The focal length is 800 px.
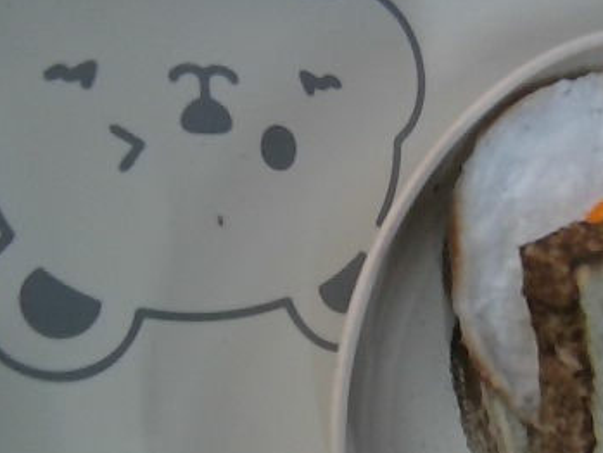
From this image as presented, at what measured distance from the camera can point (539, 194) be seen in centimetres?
19.2

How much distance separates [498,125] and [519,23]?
0.042 metres

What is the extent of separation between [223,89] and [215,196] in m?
0.025

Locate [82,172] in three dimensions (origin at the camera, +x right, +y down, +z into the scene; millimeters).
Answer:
(-48, -12, 179)

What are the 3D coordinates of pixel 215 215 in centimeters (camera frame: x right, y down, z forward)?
(-2.0, -0.3, 18.9)

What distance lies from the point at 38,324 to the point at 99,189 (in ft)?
0.106

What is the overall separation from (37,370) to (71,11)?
0.078 metres

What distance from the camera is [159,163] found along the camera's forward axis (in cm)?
18.5

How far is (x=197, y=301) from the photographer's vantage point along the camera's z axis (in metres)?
0.187

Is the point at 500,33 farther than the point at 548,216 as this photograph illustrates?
Yes

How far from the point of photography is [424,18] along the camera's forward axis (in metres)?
0.210

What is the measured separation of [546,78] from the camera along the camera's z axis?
0.201m

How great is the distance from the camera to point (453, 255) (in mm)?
194

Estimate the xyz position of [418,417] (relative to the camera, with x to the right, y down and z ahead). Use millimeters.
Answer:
(31, 51, 208)

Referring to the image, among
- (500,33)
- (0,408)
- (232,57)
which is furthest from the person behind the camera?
(500,33)

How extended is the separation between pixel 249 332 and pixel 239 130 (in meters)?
0.048

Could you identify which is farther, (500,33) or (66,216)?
(500,33)

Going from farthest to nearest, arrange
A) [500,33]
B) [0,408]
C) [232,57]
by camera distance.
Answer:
[500,33], [232,57], [0,408]

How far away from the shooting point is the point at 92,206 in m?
0.179

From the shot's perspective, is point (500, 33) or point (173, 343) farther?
point (500, 33)

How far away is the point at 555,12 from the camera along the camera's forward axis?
22.4 cm

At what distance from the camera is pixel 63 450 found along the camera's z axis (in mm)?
174
